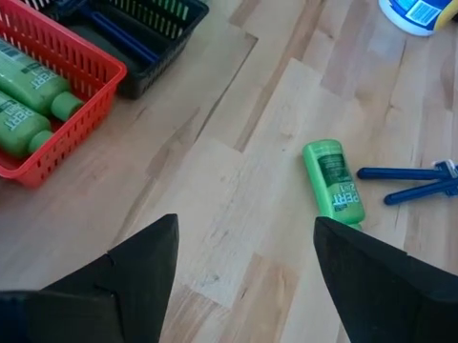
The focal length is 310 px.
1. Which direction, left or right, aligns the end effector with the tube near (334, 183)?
Right, no doubt.
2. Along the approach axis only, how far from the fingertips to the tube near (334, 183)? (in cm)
Estimated 16.1 cm.
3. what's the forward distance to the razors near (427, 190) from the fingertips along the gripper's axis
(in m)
About 0.202 m.
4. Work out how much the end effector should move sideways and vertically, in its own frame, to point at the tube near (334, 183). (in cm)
The alignment correction needed for the tube near (334, 183) in the gripper's frame is 9.3 cm to the right and 4.7 cm down.
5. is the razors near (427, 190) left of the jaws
no
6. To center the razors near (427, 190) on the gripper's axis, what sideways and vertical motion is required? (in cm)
Go 20.9 cm to the right and 7.0 cm down.
